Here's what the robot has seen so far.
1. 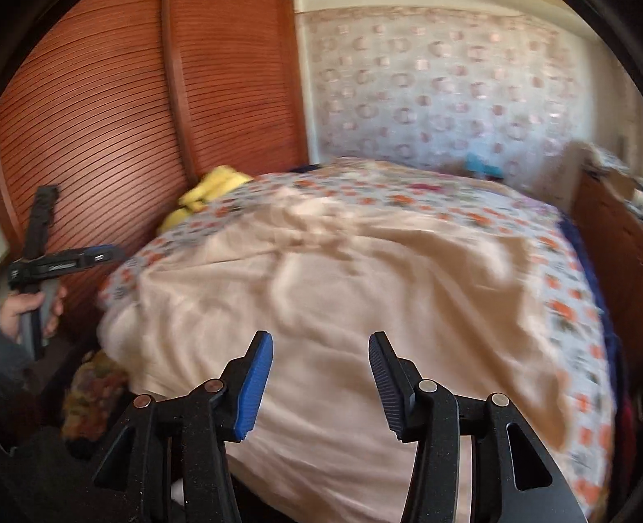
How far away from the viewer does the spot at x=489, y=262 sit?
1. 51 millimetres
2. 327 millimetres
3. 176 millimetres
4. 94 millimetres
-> 2
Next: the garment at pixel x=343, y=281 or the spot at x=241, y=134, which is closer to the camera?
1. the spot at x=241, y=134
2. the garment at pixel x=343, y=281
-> 2
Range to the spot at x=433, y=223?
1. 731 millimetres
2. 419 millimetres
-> 2
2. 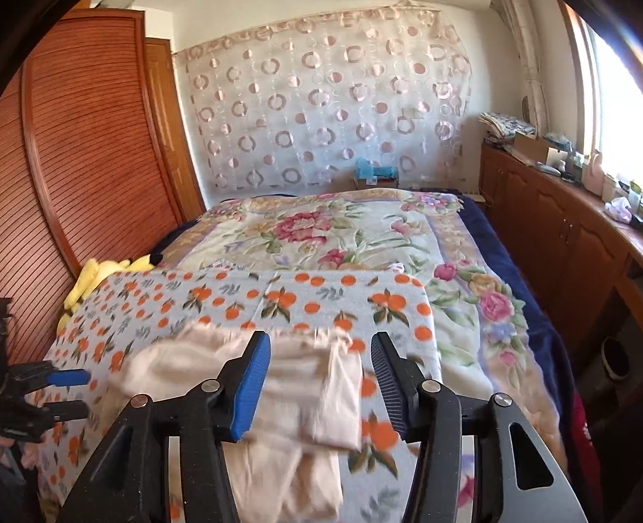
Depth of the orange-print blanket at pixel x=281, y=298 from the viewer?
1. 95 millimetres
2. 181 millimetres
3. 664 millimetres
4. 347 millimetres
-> 4
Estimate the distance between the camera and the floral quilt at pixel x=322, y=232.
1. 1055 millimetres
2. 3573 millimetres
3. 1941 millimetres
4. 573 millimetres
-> 1
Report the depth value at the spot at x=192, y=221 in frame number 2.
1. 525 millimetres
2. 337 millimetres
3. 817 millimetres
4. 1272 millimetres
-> 4
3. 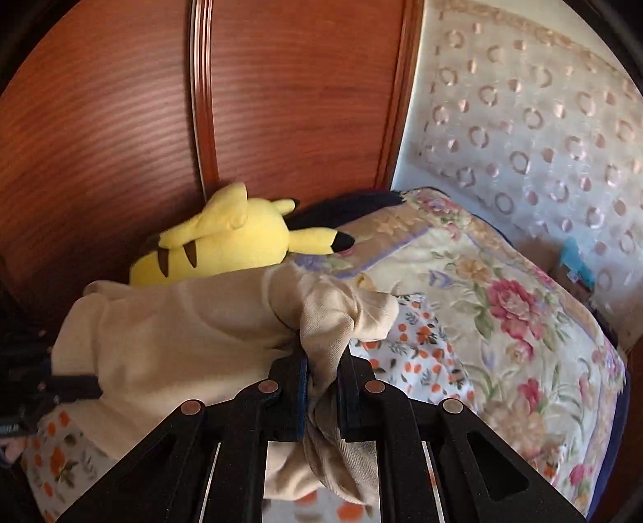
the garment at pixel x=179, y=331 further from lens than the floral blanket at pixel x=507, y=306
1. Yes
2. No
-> 2
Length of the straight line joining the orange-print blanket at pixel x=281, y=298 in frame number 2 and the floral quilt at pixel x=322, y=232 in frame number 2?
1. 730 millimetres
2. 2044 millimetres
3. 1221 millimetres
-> 1
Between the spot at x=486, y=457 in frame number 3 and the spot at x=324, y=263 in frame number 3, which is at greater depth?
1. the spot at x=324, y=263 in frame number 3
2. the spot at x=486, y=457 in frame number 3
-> 1
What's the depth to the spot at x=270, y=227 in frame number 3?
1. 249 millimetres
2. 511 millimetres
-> 2
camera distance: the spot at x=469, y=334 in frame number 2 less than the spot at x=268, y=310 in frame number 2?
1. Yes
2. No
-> 2
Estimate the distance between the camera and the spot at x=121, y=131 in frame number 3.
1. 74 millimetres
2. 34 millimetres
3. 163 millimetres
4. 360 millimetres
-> 4
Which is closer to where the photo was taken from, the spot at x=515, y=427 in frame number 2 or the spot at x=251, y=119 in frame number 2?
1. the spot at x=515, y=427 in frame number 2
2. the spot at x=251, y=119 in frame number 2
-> 1
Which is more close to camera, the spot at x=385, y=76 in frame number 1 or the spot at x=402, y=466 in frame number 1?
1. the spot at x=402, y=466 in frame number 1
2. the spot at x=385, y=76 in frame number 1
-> 1
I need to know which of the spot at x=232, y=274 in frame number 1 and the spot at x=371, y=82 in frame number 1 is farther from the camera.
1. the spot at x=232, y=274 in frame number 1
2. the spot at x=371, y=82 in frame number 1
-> 2
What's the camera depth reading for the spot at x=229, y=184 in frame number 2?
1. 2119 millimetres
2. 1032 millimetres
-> 1
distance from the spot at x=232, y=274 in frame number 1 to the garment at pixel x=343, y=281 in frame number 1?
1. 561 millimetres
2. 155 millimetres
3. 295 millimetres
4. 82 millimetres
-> 2
